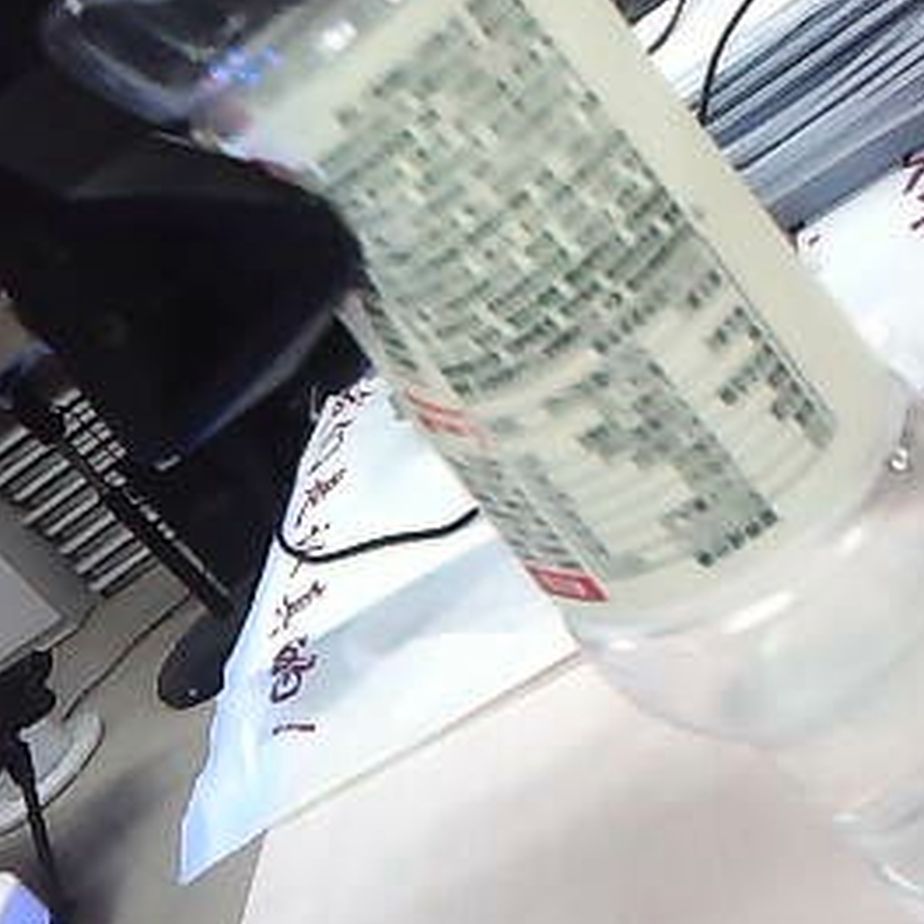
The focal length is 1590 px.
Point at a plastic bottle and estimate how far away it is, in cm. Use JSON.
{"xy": [369, 22], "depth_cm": 17.5}
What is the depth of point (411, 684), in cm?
47.7
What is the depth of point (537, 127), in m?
0.180
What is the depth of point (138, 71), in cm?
18.7
